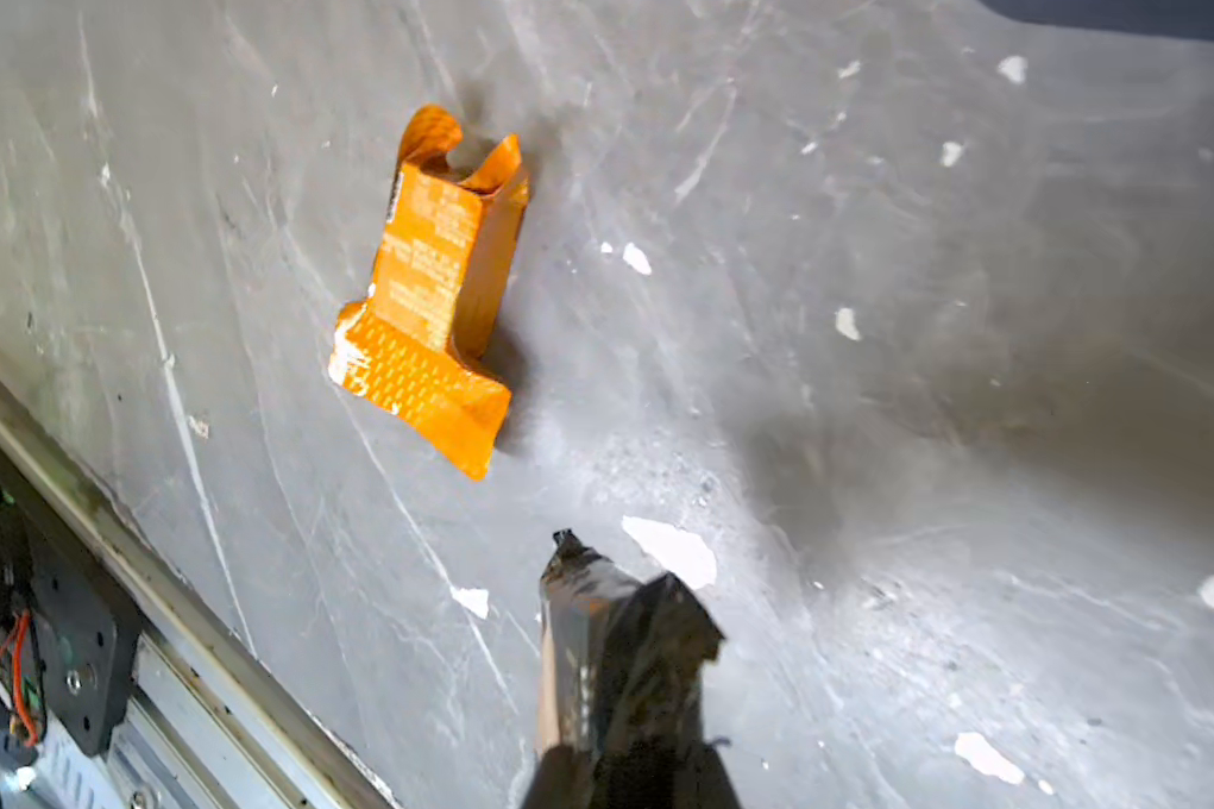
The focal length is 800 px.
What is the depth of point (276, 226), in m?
0.273
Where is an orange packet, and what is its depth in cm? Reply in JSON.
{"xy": [411, 337], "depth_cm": 21.8}
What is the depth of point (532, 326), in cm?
21.6
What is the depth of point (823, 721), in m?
0.178
